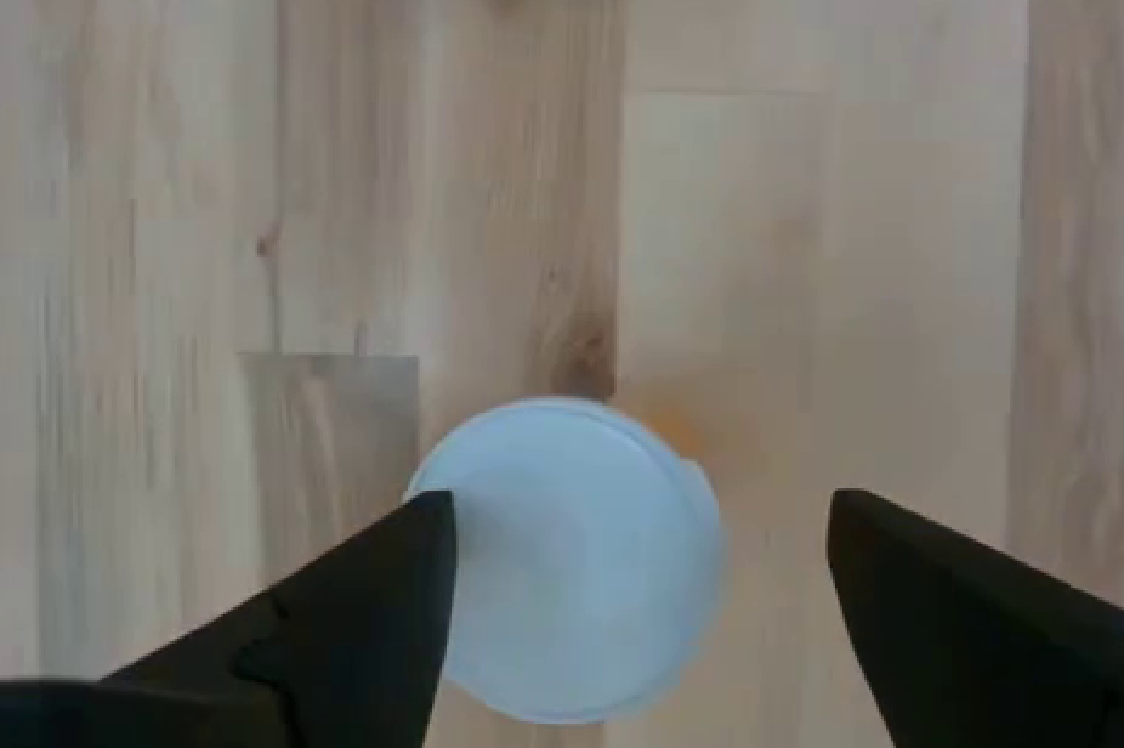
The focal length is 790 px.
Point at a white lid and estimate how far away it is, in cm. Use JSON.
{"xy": [588, 513], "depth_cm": 10.8}
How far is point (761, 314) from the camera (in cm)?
17.4
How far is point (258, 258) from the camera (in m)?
0.176
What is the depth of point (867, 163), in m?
0.172
